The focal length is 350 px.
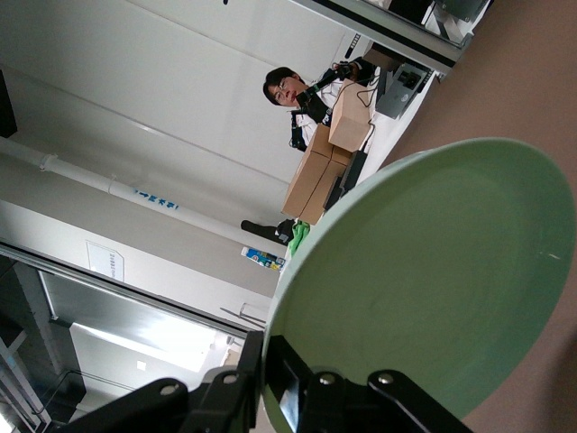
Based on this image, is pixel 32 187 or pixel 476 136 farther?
pixel 32 187

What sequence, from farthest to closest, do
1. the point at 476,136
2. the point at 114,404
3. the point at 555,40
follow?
the point at 476,136, the point at 555,40, the point at 114,404

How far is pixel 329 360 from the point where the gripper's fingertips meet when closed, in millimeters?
35

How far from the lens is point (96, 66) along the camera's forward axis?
2.547 m

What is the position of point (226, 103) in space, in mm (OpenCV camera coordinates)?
(-480, -870, 2592)

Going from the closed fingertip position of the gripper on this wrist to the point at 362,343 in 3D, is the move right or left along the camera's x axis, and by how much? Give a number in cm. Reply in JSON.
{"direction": "right", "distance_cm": 4.9}

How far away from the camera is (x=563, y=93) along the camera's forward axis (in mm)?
294

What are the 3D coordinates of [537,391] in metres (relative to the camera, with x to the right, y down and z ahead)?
(0.156, 0.109, 0.220)

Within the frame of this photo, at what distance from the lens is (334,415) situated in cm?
9.5

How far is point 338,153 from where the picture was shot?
1.130 metres

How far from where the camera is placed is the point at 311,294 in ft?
0.537

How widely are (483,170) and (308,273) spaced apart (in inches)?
3.74

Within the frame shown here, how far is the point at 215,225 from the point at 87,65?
151.5 centimetres

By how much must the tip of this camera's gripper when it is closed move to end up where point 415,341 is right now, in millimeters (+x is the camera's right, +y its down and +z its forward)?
(83, 8, 39)

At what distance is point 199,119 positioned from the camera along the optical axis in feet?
8.819

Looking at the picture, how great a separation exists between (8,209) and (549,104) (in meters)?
3.246

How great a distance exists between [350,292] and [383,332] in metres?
0.039

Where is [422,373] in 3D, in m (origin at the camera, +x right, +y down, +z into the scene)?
(0.079, 0.092, 0.210)

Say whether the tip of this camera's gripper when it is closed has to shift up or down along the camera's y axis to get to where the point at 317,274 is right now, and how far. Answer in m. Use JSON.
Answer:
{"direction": "up", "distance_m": 0.037}

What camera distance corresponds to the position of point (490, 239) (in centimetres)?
18.6

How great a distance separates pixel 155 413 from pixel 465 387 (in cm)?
18.9

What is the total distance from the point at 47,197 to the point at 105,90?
944mm

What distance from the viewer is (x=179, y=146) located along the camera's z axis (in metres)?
2.838

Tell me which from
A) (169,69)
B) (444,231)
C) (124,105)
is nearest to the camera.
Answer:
(444,231)

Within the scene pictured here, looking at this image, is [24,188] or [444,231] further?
[24,188]

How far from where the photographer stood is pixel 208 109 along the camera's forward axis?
8.652 ft

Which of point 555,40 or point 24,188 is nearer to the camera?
point 555,40
